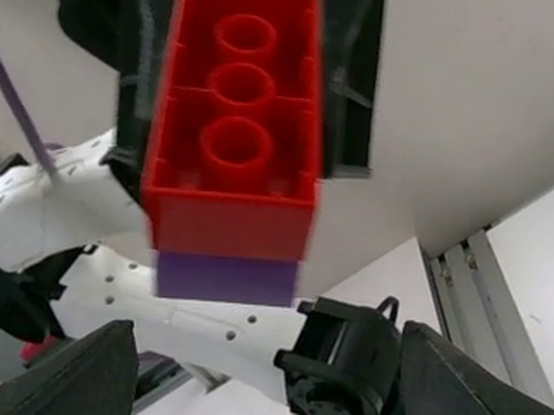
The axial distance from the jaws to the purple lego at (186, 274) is 8 millimetres.
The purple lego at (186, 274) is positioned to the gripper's left.
